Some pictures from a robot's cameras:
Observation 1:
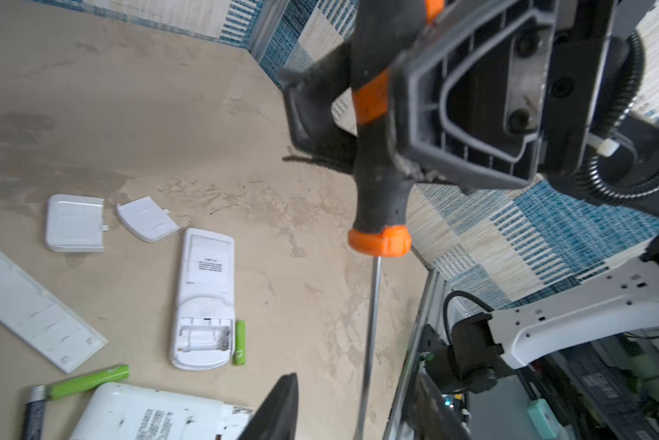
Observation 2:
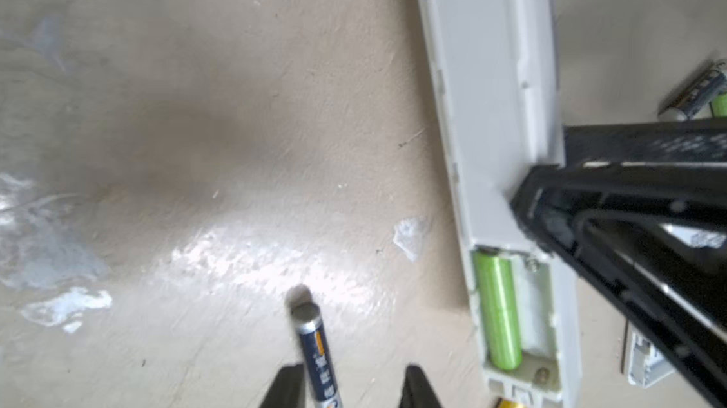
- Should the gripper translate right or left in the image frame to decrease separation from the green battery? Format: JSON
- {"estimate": "right"}
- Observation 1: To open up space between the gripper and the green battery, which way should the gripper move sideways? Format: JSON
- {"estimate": "right"}
